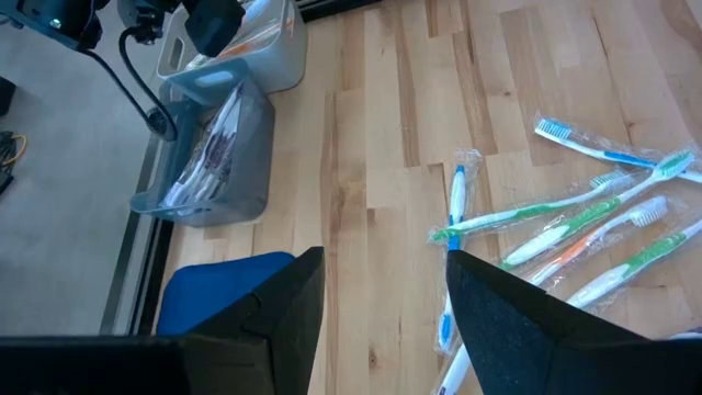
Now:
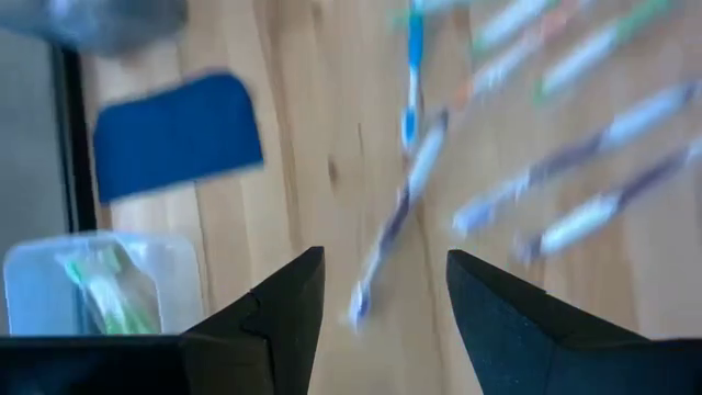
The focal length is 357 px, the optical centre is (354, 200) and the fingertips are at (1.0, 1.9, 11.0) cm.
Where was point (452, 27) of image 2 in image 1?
[484, 245]
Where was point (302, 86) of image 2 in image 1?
[352, 275]
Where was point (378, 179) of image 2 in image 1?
[414, 370]
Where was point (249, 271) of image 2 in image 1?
out of view
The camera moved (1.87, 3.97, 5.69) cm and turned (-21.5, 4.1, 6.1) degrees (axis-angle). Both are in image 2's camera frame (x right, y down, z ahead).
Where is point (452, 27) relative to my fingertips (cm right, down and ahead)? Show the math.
Same point in image 1: (484, 245)
Lens distortion: small
Without the rotation = (484, 245) rotated by (21.5, -4.1, -6.1) degrees = (456, 97)
Shift in y = 97 − 27 = 70 px
Pixels from centre = 97 − 200 = -103 px
Depth = (focal length × move down − pixels from centre × move ahead) ÷ shift = (357 × 3.97 − (-103) × 5.69) ÷ 70 = (1417.29 − (-586.07)) ÷ 70 = 2003.36 ÷ 70 = 28.6 cm
Right of the camera ≈ 8.0 cm
Down from the camera ≈ -14.0 cm
From the fingertips = (right, down, depth) − fingertips = (8.0, -14.0, 28.6) − (1.0, 1.9, 11.0) = (7.0, -15.9, 17.6) cm
Between the fingers? no
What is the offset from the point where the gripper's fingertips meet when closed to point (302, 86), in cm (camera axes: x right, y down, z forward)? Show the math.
Same point in image 1: (352, 275)
Lens distortion: small
Without the rotation = (352, 275) rotated by (21.5, -4.1, -6.1) degrees = (327, 141)
Shift in y = 141 − 86 = 55 px
Pixels from centre = 141 − 200 = -59 px
Depth = (focal length × move down − pixels from centre × move ahead) ÷ shift = (357 × 3.97 − (-59) × 5.69) ÷ 55 = (1417.29 − (-335.71)) ÷ 55 = 1753 ÷ 55 = 31.9 cm
Right of the camera = (x − centre x) × depth ÷ focal length = (302 − 354) × 31.9 ÷ 357 = -4.6 cm
Down from the camera = (y − centre y) × depth ÷ focal length = (86 − 200) × 31.9 ÷ 357 = -10.2 cm
From the fingertips = (right, down, depth) − fingertips = (-4.6, -10.2, 31.9) − (1.0, 1.9, 11.0) = (-5.6, -12.1, 20.9) cm
Between the fingers? no
